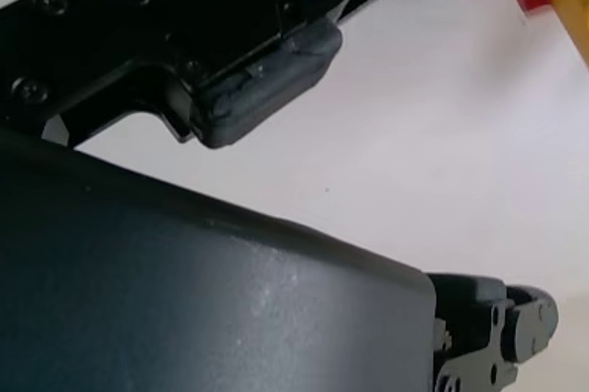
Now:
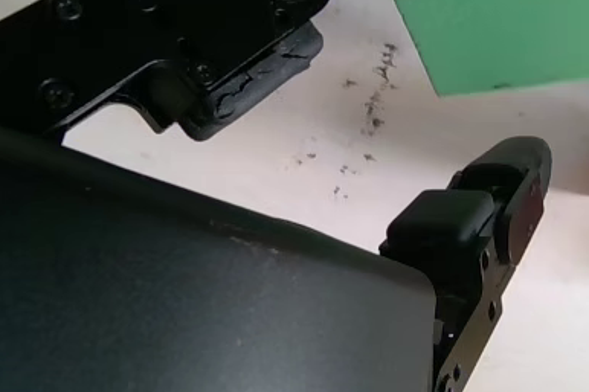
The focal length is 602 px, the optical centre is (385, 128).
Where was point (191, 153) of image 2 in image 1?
hidden
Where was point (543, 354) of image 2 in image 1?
[515, 175]
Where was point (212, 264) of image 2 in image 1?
on the gripper
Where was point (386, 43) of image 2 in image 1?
out of view
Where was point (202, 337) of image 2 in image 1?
on the gripper
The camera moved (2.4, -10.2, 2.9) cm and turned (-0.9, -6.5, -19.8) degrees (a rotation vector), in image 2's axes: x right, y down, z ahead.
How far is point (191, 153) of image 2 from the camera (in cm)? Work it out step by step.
In image 1: hidden, so can't triangulate
Estimated depth ≈ 31.8 cm
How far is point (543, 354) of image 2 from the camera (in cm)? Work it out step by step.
In image 1: (515, 175)
Lens distortion: small
Without the rotation = (515, 175) rotated by (0.9, 6.5, 19.8) degrees = (564, 221)
Shift in y = 221 − 354 = -133 px
Pixels from centre = 221 − 128 = 93 px
Depth = (focal length × move down − pixels from centre × move ahead) ÷ shift = (602 × (-10.2) − 93 × 2.9) ÷ (-133) = (-6140.4 − 269.7) ÷ (-133) = -6410.1 ÷ (-133) = 48.2 cm
